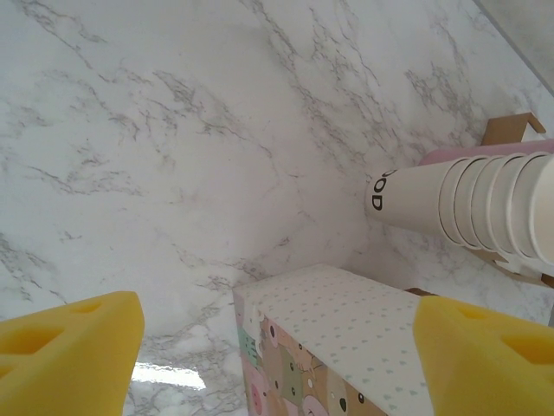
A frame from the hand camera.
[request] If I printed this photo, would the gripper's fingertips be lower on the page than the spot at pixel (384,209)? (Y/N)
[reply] Y
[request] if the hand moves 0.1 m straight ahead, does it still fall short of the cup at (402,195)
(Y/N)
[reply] Y
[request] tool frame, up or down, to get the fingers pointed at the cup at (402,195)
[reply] down
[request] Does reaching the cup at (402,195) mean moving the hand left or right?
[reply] right
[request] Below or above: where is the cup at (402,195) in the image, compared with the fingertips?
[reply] above
